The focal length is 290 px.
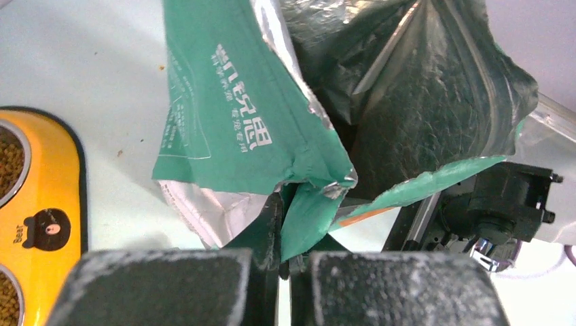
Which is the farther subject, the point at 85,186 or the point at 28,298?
the point at 85,186

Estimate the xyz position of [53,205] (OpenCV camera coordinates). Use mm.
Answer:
(-290, 52, 355)

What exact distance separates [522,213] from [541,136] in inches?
12.19

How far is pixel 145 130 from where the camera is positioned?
0.43 metres

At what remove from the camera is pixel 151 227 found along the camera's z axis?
39.3cm

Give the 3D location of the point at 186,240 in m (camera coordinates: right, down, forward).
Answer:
(-0.140, 0.104, 0.393)

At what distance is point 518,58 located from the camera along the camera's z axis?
514mm

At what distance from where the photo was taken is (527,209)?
0.31 meters

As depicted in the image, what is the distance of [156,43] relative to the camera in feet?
1.57

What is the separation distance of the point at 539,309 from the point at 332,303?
570 mm

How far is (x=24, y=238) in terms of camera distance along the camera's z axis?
0.33 metres

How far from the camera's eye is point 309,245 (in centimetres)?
8.4

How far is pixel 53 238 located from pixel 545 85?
80.1 cm

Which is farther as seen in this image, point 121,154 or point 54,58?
point 54,58

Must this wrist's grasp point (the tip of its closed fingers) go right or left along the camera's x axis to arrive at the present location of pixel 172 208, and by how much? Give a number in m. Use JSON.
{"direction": "left", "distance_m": 0.161}

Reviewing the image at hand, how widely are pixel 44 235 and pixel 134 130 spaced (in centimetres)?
17.2

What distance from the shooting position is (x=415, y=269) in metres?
0.03

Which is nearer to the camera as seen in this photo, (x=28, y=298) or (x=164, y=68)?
(x=28, y=298)

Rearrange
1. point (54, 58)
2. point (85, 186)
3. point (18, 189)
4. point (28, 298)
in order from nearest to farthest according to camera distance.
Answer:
point (28, 298) < point (18, 189) < point (85, 186) < point (54, 58)

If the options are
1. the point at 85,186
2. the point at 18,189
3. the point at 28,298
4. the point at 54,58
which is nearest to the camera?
the point at 28,298

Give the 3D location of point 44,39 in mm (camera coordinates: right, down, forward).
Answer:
(-387, -196, 456)

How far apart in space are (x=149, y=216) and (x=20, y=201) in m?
0.14

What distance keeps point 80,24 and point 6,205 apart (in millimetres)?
307

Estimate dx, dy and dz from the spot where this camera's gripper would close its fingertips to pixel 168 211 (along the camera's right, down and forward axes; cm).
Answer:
(-16.5, 4.7, 25.2)

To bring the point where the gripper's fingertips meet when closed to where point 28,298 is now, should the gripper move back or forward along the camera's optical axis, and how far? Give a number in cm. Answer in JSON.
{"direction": "forward", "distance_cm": 16.4}

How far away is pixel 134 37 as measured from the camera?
47.7cm

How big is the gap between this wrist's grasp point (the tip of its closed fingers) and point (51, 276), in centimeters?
34.7
